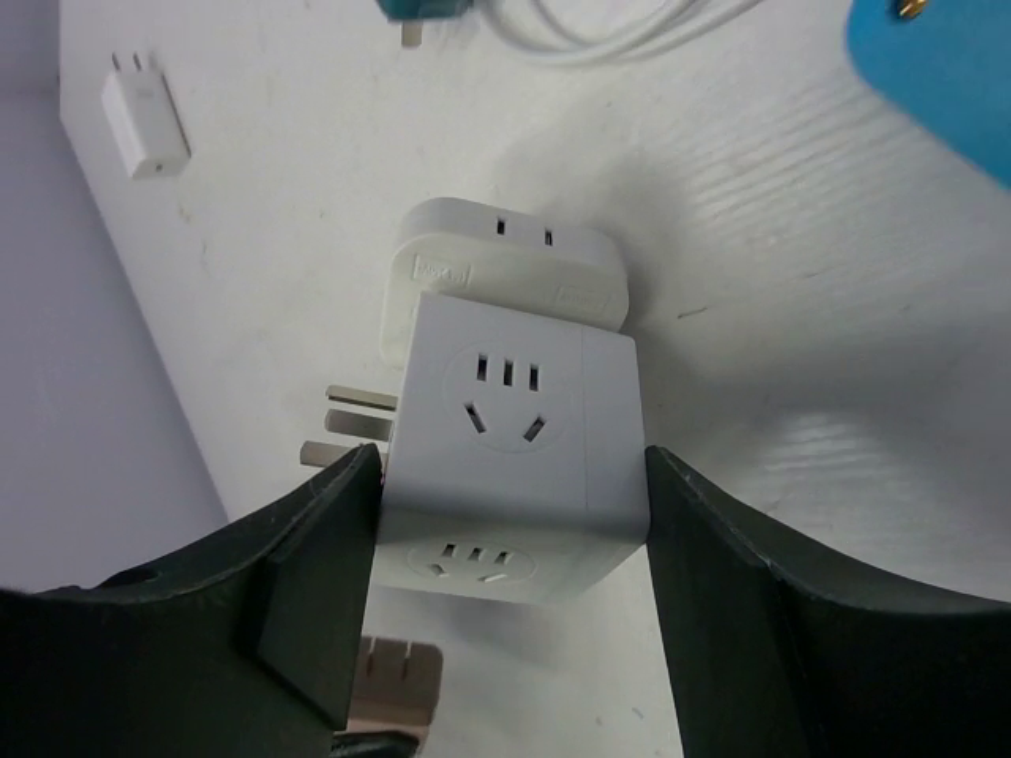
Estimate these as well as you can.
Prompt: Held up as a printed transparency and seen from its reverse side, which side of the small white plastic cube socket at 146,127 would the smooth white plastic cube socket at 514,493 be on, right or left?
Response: left

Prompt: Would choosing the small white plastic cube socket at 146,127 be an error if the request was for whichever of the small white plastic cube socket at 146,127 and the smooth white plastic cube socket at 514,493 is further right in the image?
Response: yes

